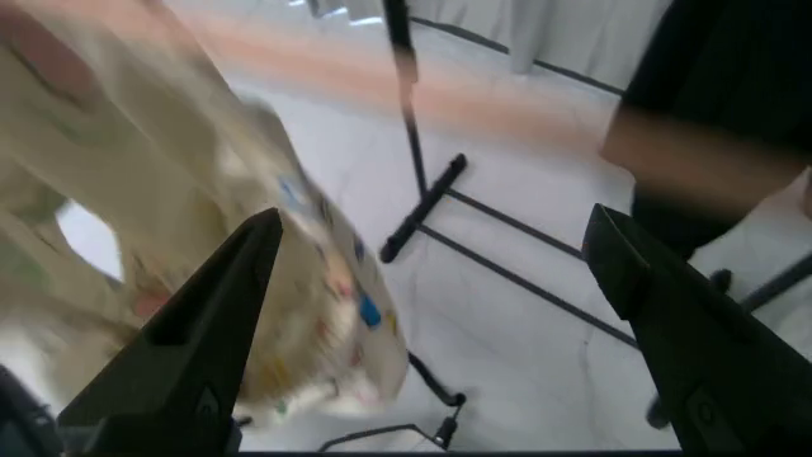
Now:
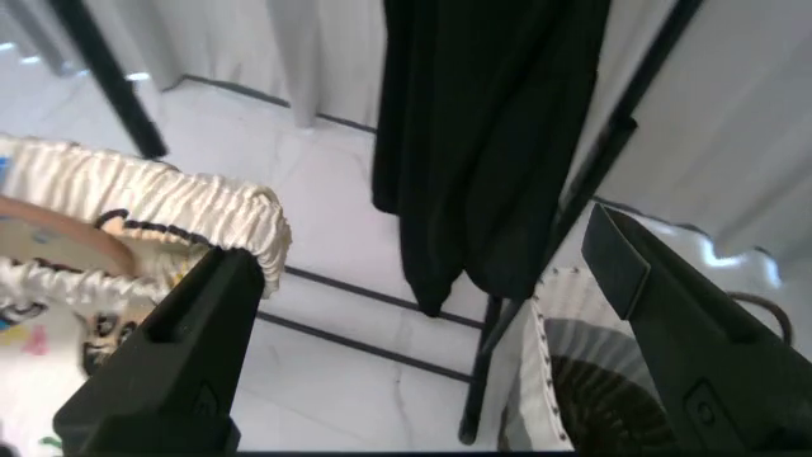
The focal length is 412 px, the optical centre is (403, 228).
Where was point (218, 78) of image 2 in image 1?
[442, 20]
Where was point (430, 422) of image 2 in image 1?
[616, 391]
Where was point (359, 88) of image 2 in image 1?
[590, 33]
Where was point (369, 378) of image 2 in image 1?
[557, 331]
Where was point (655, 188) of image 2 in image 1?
out of view
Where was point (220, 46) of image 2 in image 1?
out of view
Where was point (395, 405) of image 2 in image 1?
[580, 364]
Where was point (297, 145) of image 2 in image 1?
[510, 91]
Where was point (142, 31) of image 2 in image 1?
out of view
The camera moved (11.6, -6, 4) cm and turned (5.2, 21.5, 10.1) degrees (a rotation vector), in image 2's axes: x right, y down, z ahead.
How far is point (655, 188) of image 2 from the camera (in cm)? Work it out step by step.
In image 1: out of view, so can't triangulate
Estimated depth ≈ 123.8 cm
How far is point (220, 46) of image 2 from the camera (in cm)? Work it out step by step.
In image 1: out of view, so can't triangulate
Estimated depth ≈ 144.5 cm
